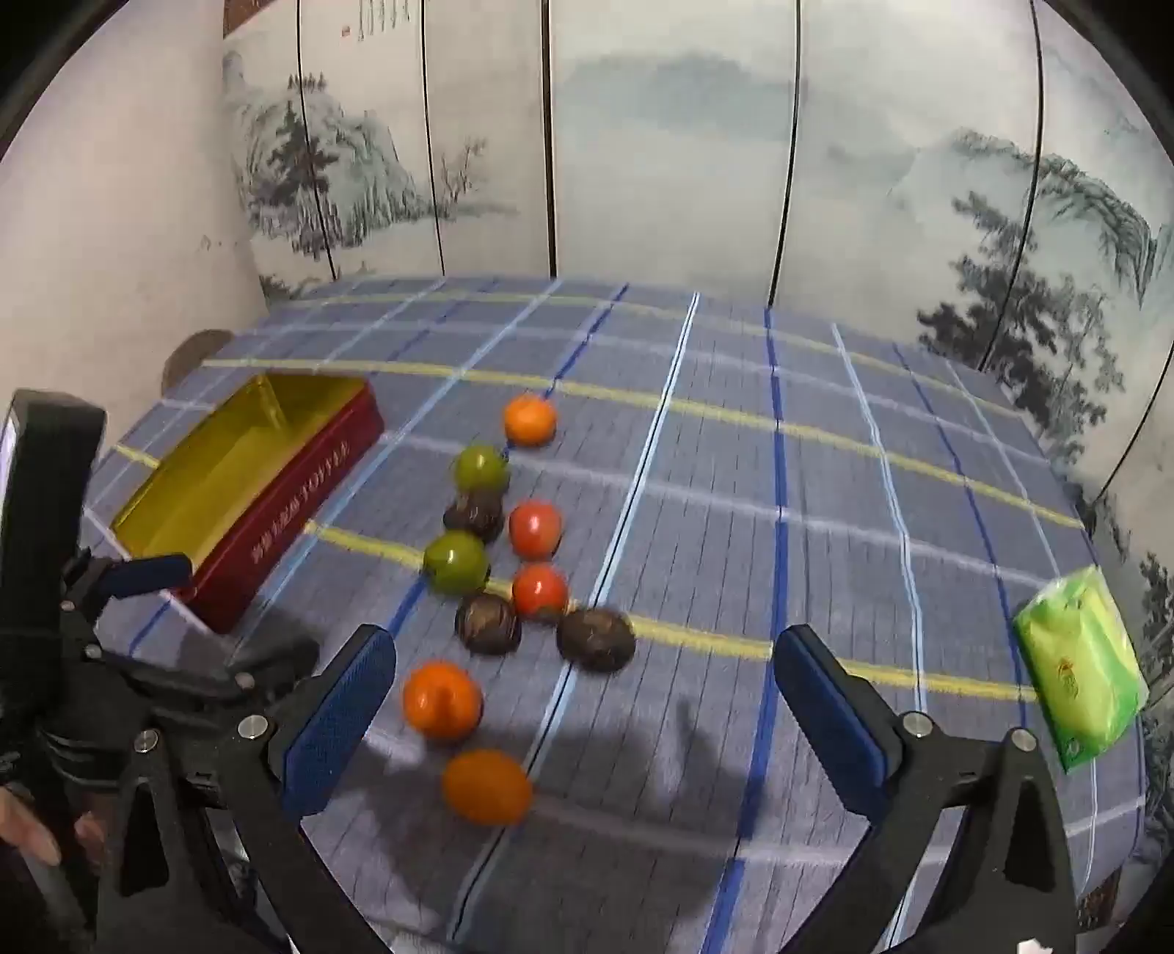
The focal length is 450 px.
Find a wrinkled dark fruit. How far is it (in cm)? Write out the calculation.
Pixel: (596, 637)
Opposite edges: (556, 640), (635, 640)
Size in pixels = 635 - 556 = 79 px
True size ≈ 3.6 cm
Depth = focal length × true size / size in pixels = 450 × 3.6 / 79 = 20.5 cm
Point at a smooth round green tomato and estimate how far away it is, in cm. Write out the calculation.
Pixel: (454, 558)
Opposite edges: (423, 562), (489, 562)
Size in pixels = 489 - 423 = 66 px
True size ≈ 3.5 cm
Depth = focal length × true size / size in pixels = 450 × 3.5 / 66 = 23.9 cm
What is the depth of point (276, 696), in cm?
12.4
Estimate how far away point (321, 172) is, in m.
1.000
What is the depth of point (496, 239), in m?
1.000
